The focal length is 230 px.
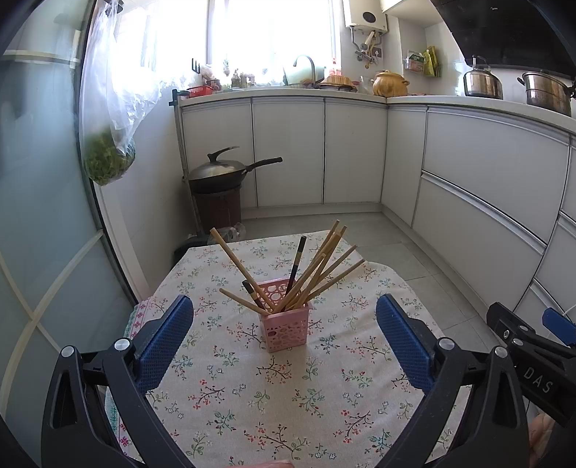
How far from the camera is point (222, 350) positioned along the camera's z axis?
33.9 centimetres

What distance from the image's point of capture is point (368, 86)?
134.7 centimetres

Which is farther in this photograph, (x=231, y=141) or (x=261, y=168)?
(x=261, y=168)

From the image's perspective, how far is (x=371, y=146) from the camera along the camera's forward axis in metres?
1.24

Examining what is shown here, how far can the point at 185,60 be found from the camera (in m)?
0.96

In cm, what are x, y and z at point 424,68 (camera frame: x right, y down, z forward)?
(100.6, -121.1, 108.3)

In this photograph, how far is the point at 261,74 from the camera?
1.47m

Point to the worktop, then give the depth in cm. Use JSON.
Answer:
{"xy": [249, 398], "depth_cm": 26.3}

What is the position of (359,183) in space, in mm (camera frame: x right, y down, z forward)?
(451, -320, 1355)

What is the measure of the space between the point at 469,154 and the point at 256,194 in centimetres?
113.1

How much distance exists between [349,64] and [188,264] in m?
1.87

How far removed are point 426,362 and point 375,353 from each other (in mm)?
322

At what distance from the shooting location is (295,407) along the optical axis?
0.25 metres

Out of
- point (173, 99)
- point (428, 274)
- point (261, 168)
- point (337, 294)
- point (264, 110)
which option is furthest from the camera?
point (261, 168)

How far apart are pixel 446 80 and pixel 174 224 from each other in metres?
2.01

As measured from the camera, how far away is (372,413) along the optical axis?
0.23m

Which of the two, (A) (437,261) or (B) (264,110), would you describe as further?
(B) (264,110)

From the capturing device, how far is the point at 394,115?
1.08m
